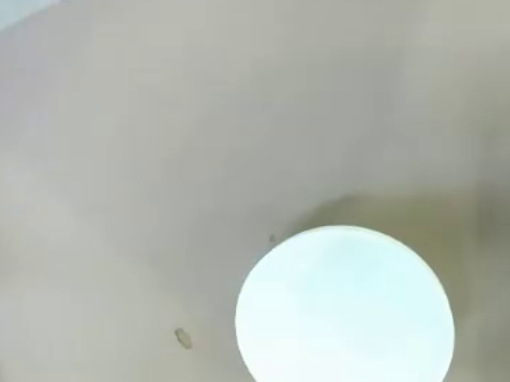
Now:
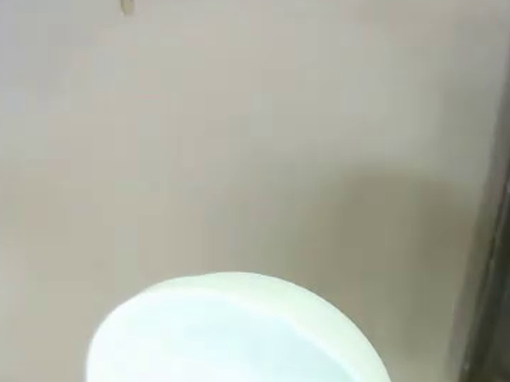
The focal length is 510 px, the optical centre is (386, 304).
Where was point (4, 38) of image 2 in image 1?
[69, 356]
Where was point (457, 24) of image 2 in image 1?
[483, 334]
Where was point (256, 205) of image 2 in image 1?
out of view
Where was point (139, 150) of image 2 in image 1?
out of view
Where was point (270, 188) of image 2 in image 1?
out of view
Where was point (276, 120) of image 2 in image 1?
out of view
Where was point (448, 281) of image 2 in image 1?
out of view
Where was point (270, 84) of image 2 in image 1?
out of view
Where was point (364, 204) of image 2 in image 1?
out of view
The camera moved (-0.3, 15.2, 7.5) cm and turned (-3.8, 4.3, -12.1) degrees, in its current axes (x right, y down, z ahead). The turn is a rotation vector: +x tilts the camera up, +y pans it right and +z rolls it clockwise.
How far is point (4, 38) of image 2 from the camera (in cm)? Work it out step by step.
In image 1: (69, 356)
Lens distortion: too large to triangulate
Estimated depth ≈ 25.1 cm
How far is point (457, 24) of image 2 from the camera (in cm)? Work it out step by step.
In image 1: (483, 334)
Lens distortion: too large to triangulate
Estimated depth ≈ 23.4 cm
